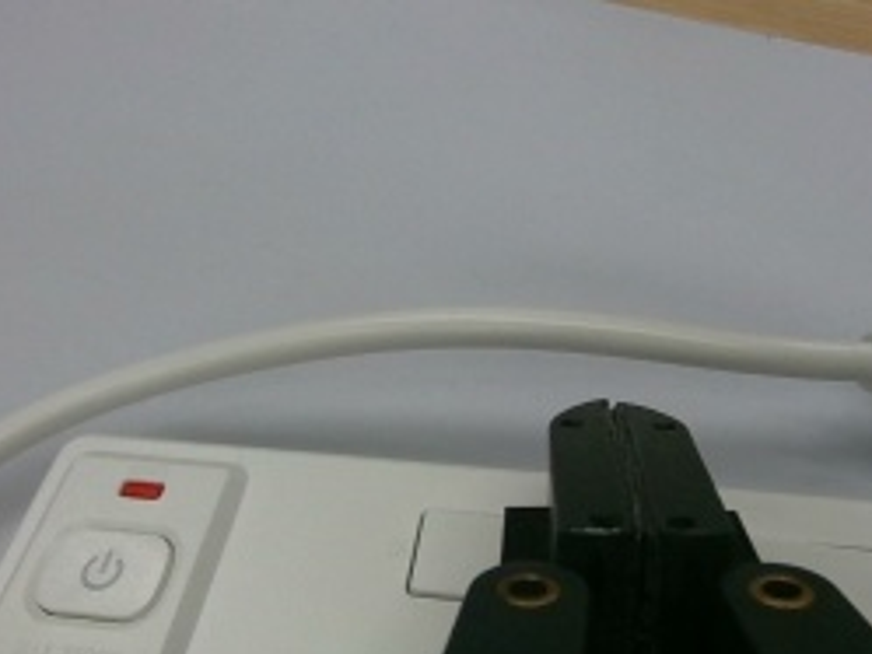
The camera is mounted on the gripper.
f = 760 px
Q1. Assuming x increases rightward, does the power button @ (x=106, y=568) have a smaller x-coordinate than the image's centre pixel?
[a] no
[b] yes
A1. b

Q2. Suppose the arm on whichever side of the frame is closer handles the power strip. Is that the left-side arm?
[a] yes
[b] no
A2. a

Q3. To group a napkin with the power button @ (x=106, y=568), which side of the photo, left or right, should it be placed on?
[a] left
[b] right
A3. a

